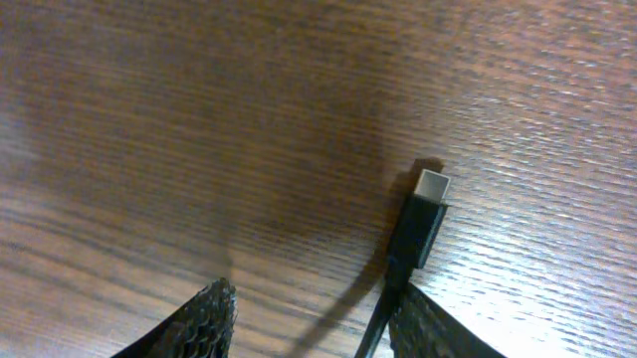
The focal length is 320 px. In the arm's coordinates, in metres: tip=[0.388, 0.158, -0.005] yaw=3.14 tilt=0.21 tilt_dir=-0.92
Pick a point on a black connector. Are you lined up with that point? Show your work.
Black connector: pixel (423, 210)
Spot straight below the gripper: (318, 282)
Offset right in the image ≈ 0.029 m
Offset up in the image ≈ 0.027 m
Image right, in the arm's axes = (cos(yaw), sin(yaw)) = (cos(3.14), sin(3.14)) = (-1.000, 0.002)
Image up, in the arm's axes = (-sin(yaw), cos(yaw)) = (-0.002, -1.000)
Move = offset right · image right + offset up · image up = 0.029 · (-1.000, 0.002) + 0.027 · (-0.002, -1.000) = (-0.029, -0.027) m
New position = tip + move = (0.388, 0.158) + (-0.029, -0.027) = (0.359, 0.131) m
Distance to move = √((-0.029)² + (-0.027)²) = 0.040 m
Lined up (within 0.02 m)? 0.040 ≥ 0.02, so no
